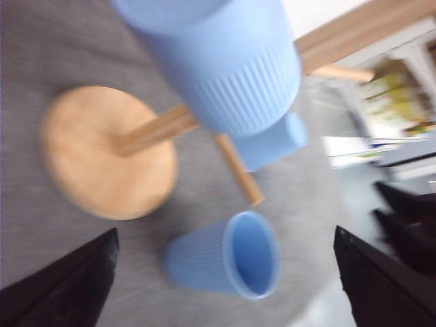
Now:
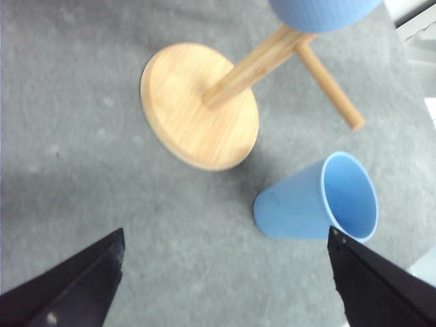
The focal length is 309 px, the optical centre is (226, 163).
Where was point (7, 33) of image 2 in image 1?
out of view
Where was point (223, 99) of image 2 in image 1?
[136, 148]
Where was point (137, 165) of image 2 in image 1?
[29, 220]
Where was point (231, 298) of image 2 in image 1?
out of view
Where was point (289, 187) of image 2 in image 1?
[197, 241]
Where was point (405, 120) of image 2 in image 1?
[309, 163]
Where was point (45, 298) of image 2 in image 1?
on the gripper
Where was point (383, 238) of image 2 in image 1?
[288, 277]
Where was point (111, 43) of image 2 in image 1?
[10, 81]
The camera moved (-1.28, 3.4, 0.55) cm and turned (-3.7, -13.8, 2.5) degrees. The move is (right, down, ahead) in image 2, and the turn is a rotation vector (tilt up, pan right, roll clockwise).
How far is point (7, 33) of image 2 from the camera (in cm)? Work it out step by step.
Same point in image 1: out of view, so can't triangulate
Estimated depth ≈ 26.3 cm
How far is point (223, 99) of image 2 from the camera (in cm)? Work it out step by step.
Same point in image 1: (136, 148)
Lens distortion: small
Corrected for the turn = (136, 148) rotated by (3.7, 13.8, -2.5) degrees = (212, 131)
Parallax in y = 131 - 99 = 32 px
Pixels from centre = 131 - 163 = -32 px
Depth = (focal length · move down - pixels from centre · move ahead) / parallax = (309 · 3.4 - (-32) · 0.55) / 32 = (1050.6 - (-17.6)) / 32 = 1068.2 / 32 = 33.4 cm
